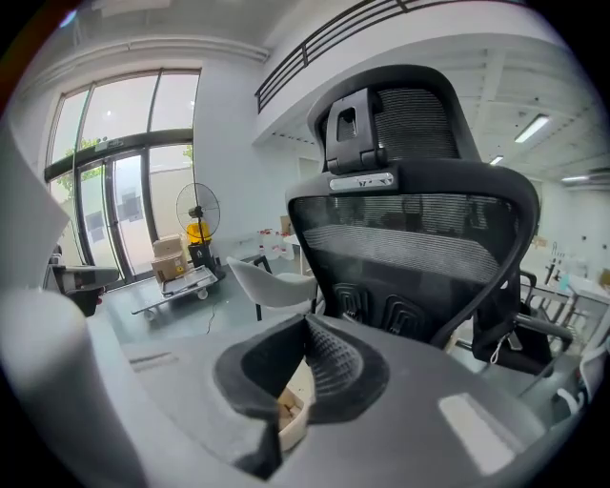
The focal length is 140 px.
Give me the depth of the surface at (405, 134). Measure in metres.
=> 0.15 m.
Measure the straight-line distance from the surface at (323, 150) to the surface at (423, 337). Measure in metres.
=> 0.55 m.
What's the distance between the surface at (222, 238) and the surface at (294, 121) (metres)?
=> 2.72 m.
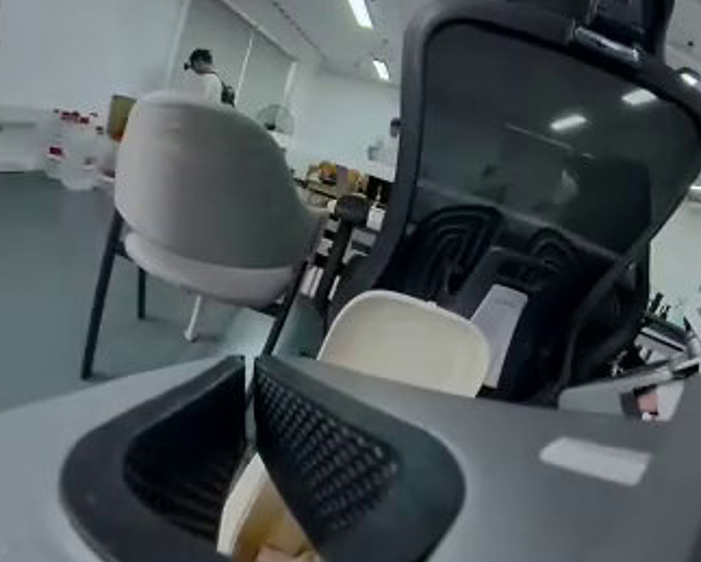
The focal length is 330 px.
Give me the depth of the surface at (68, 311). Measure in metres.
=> 0.88 m.
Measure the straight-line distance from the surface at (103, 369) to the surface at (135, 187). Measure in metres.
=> 0.64 m.
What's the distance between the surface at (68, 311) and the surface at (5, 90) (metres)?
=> 1.96 m.
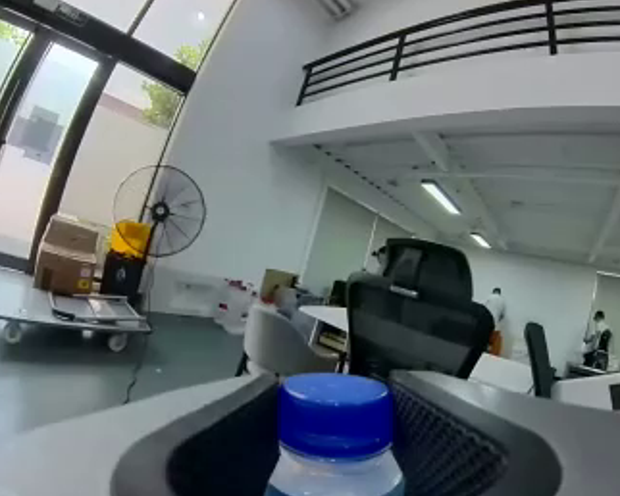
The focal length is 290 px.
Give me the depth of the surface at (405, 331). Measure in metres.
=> 0.92 m.
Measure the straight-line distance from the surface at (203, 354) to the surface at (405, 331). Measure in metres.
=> 1.99 m.
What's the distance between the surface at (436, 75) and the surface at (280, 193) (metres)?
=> 2.54 m.
